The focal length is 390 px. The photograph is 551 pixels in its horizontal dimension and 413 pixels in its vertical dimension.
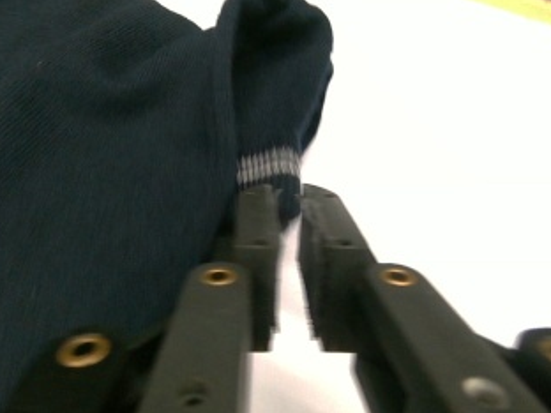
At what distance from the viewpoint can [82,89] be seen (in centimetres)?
15.7

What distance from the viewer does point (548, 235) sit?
17.5 cm

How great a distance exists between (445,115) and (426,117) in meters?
0.012

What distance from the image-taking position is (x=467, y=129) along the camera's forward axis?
210 mm

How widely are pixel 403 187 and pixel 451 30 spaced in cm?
15.3

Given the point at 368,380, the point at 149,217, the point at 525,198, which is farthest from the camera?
the point at 525,198

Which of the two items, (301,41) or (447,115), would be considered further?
(447,115)

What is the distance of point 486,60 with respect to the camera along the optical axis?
0.250 metres

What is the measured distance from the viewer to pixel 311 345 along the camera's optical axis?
5.18 inches

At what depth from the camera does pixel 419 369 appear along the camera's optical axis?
0.055m

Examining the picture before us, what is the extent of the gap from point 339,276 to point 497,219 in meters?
0.129

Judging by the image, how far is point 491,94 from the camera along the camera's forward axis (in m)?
0.230

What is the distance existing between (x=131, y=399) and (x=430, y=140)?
18.7 centimetres

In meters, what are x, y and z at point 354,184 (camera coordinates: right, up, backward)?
(0.036, 0.010, -0.178)

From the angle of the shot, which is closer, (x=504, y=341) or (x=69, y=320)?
(x=69, y=320)

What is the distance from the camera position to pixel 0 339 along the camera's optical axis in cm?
9.3

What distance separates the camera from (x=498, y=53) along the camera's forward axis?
25.6 cm

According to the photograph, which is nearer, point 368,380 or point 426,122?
point 368,380

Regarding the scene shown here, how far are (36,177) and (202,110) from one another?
0.219 feet

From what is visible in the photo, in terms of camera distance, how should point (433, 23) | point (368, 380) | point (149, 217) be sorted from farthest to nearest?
point (433, 23)
point (149, 217)
point (368, 380)

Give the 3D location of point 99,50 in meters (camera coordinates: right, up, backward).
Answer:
(-0.078, 0.070, -0.166)

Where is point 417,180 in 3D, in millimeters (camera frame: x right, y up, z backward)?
(66, 12, -184)

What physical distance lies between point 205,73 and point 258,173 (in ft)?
0.193
